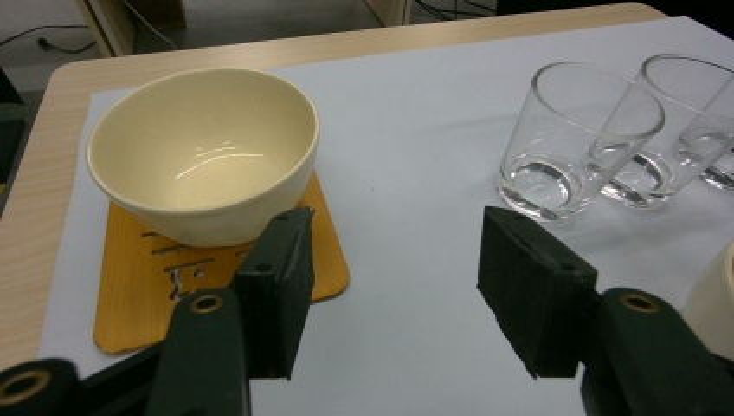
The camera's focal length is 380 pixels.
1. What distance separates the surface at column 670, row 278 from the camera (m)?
0.241 metres.
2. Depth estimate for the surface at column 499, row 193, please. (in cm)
27.8 centimetres.
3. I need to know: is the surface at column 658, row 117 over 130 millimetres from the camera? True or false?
True.
